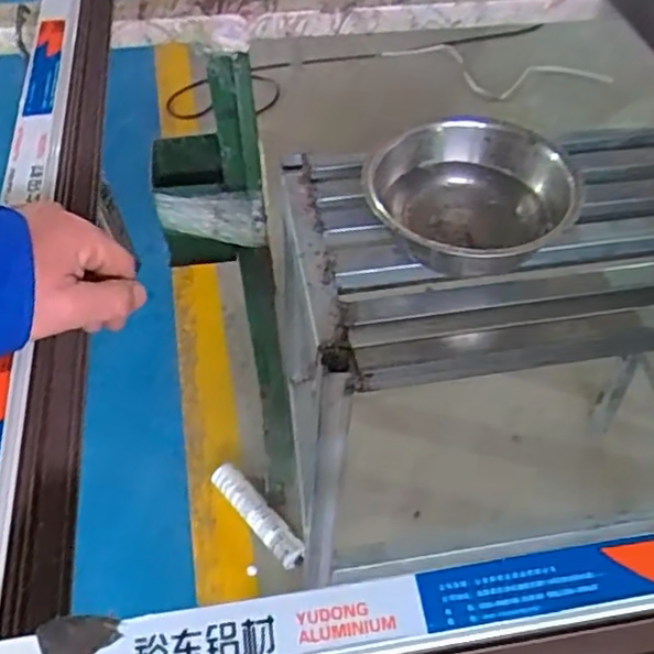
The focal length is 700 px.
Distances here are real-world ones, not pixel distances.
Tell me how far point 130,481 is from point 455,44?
1754 mm

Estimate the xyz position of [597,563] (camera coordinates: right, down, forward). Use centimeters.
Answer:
(12.5, 11.0, 32.5)

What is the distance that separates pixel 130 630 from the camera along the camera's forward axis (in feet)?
0.99

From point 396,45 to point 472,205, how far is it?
1797 millimetres

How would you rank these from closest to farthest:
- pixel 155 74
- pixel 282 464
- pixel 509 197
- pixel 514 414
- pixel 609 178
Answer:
1. pixel 509 197
2. pixel 609 178
3. pixel 282 464
4. pixel 514 414
5. pixel 155 74

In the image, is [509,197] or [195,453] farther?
[195,453]

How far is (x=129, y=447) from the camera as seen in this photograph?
56.20 inches

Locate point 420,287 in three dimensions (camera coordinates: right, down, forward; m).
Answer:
(0.093, -0.039, 0.702)

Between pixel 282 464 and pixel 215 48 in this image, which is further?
pixel 282 464

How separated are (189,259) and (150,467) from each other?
510 millimetres

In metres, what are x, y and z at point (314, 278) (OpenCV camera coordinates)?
(-0.012, -0.047, 0.668)

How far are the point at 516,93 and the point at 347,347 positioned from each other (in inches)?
81.37

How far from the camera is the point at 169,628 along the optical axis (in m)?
0.31

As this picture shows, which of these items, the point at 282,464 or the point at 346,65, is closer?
the point at 282,464

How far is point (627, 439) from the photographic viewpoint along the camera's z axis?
1.42m

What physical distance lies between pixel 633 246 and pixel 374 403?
75.6 centimetres

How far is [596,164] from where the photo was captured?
0.83 metres

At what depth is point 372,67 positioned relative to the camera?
2.34 meters

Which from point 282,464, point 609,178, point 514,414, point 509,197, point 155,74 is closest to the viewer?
point 509,197

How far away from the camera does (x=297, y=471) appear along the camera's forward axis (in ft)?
3.96

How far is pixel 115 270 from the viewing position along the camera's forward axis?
1.439 ft

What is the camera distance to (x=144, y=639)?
0.992 ft

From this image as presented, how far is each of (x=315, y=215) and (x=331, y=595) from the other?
48.3 cm
